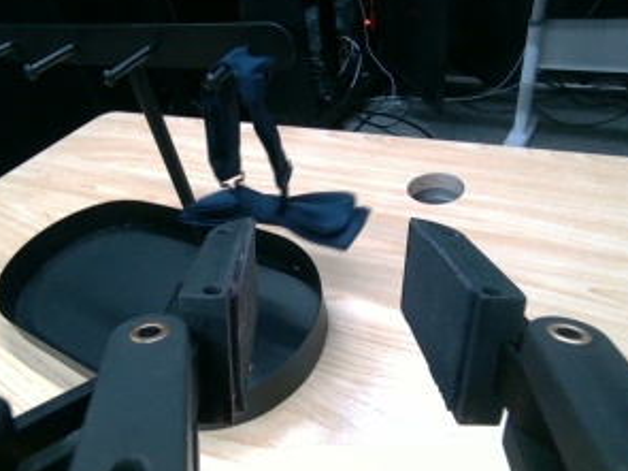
Prompt: What's the distance to the black stand at (152, 50) from the camera position?
Response: 10.4 inches

Prompt: What's the distance to the point at (309, 150) from the camera position?
Response: 20.3 inches

Prompt: What's the distance to the point at (139, 299) from the camera position?
Response: 14.5 inches

